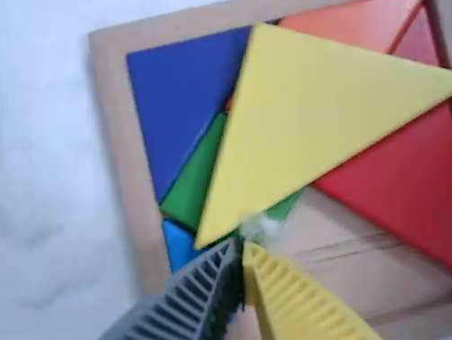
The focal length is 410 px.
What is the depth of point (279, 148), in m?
0.12
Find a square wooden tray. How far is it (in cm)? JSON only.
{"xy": [415, 303], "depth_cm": 13.4}
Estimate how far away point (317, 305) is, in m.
0.10
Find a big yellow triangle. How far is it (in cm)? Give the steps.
Location: (317, 99)
Edge pixels: (253, 31), (335, 166)
Apparent span = √((335 − 253)² + (166 − 31)²) = 158 px
True span ≈ 4.8 cm
Distance = focal length × true span ÷ apparent span = 410 × 4.8 ÷ 158 = 12.5 cm
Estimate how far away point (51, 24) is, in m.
0.14
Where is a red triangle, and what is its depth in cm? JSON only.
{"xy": [407, 184], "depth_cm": 13.0}
